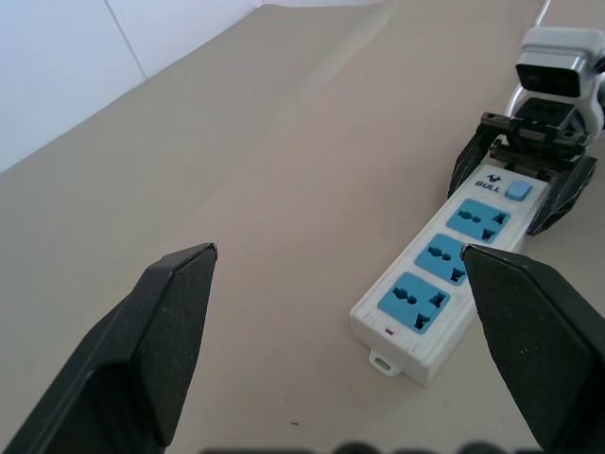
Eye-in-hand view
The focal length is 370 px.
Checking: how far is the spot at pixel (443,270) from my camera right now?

Approx. 23.7 centimetres

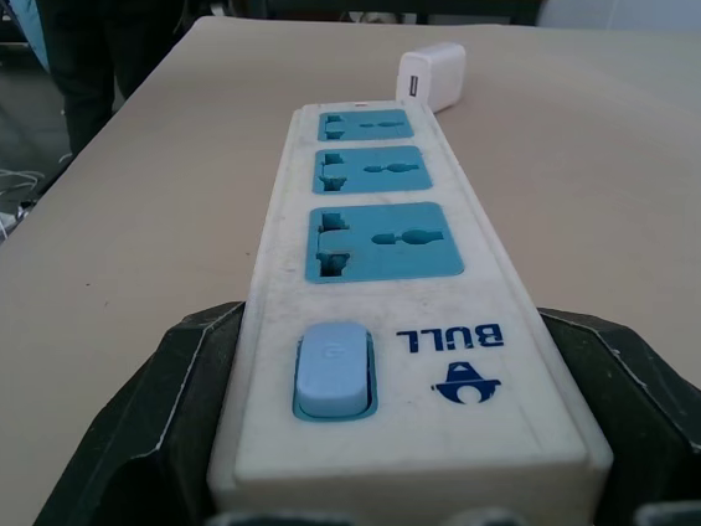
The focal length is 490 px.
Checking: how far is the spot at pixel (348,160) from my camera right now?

Approx. 14.7 centimetres

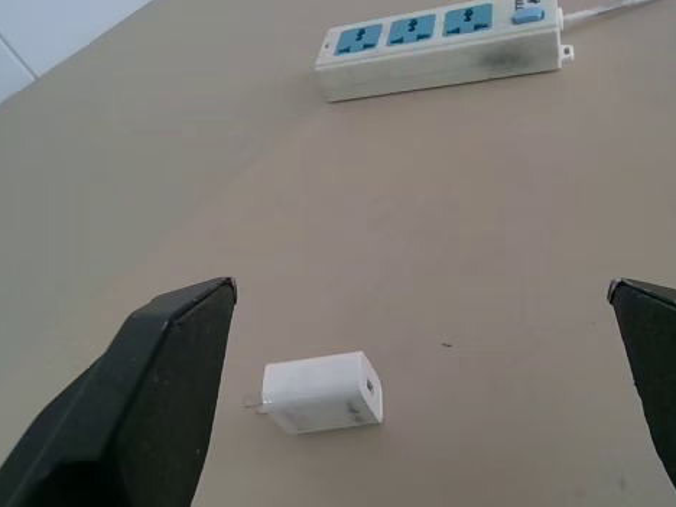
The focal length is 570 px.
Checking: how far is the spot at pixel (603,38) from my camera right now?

Approx. 37.3 centimetres

